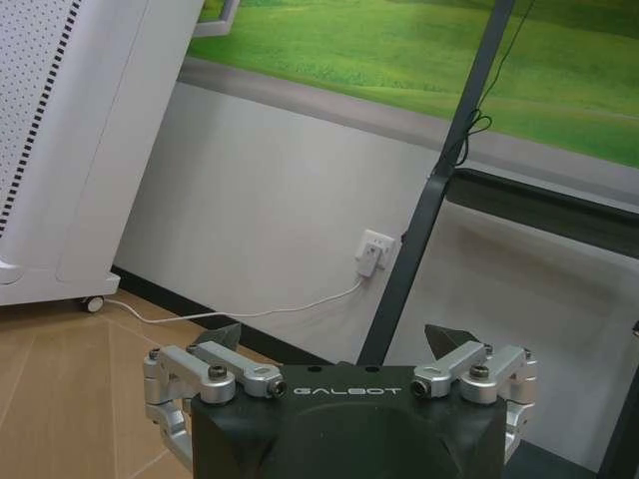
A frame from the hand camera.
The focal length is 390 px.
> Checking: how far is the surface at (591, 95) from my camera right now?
932mm
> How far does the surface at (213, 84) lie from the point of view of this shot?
1190mm
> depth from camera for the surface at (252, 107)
1154mm
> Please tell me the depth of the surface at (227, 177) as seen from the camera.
1163mm
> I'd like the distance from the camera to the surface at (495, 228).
971mm
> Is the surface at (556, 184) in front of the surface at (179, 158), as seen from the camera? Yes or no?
yes
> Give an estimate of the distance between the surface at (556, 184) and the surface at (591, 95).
228mm
